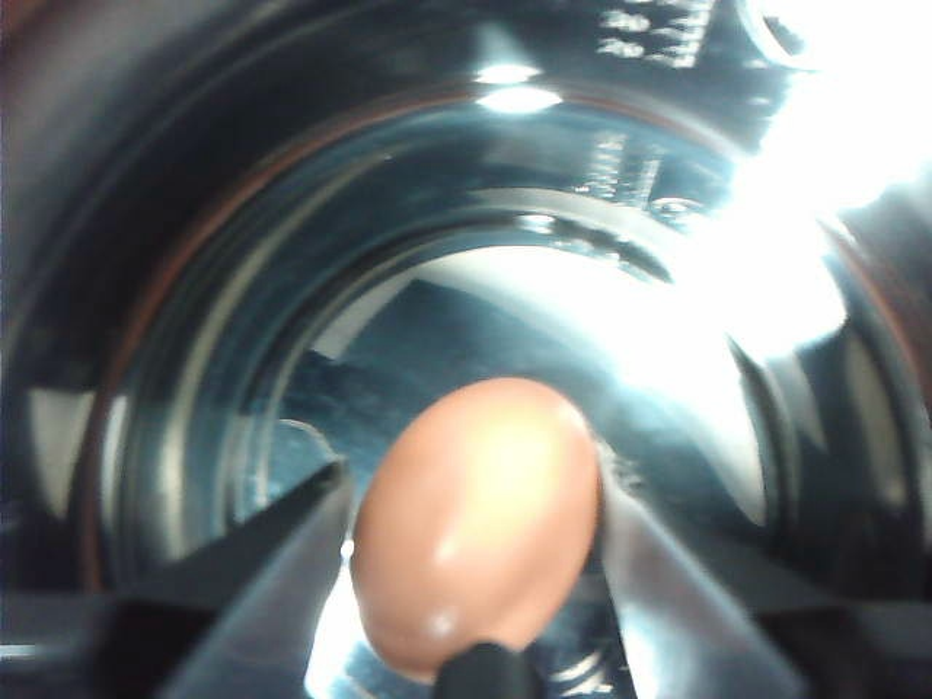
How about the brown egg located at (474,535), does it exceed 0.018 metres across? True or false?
True.

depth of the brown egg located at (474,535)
About 0.104 metres.

